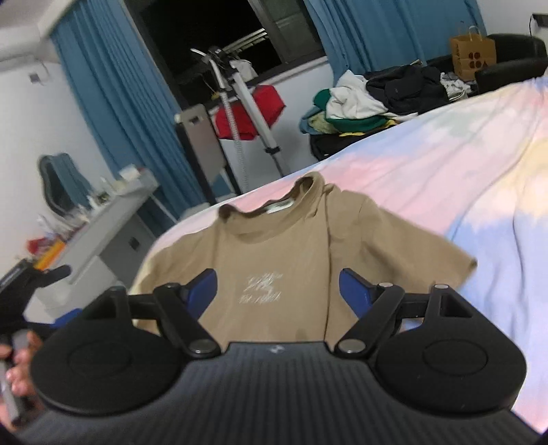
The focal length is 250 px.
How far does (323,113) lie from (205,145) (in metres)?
0.72

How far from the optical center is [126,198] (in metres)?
1.51

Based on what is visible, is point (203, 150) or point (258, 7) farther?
point (258, 7)

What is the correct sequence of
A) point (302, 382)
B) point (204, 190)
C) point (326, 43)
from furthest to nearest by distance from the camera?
point (326, 43)
point (204, 190)
point (302, 382)

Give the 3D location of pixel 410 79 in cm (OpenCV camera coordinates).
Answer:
(65.8, -67.1, 102.6)

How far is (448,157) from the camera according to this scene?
0.40m

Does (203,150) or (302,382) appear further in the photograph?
(203,150)

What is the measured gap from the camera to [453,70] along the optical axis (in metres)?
1.28

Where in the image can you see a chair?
(202, 144)

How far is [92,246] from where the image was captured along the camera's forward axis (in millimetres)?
1107

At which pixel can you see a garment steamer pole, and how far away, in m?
[246,95], 1.081 m

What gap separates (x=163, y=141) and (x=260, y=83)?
34.35 inches

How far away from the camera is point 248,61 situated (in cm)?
201.0

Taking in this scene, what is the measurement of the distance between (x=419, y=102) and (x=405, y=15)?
853 millimetres

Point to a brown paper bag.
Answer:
(473,51)

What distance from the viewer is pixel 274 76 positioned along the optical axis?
1.58 m

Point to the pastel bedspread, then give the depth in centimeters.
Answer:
(462, 164), 36.7 centimeters

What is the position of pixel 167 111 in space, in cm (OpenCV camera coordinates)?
(-84.1, -77.0, 167.8)

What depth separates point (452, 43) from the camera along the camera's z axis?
109.7cm

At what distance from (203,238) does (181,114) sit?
0.68 m

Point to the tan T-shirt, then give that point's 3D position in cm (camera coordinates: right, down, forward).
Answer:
(274, 246), at (-0.8, 5.6, 42.8)

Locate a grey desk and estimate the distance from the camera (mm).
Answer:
(113, 219), 1327 mm

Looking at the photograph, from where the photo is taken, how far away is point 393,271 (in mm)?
269
